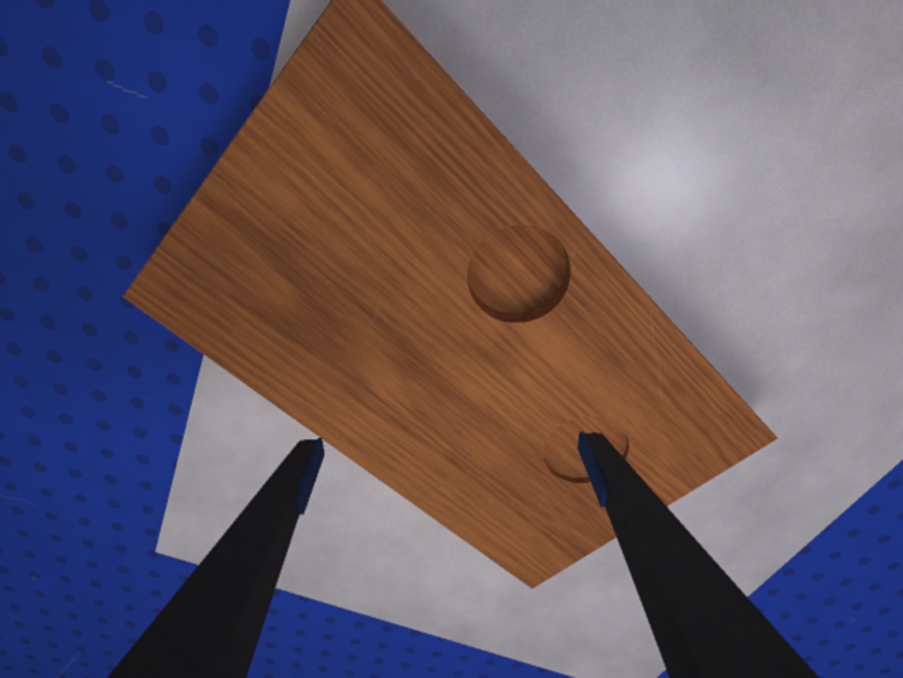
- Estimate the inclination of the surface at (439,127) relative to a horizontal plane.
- Approx. 0°.
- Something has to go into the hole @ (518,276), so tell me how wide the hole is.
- Approx. 3 cm.
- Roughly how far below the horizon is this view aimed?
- Approx. 63°.
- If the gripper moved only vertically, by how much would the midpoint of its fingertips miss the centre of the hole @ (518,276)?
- Approx. 4 cm.
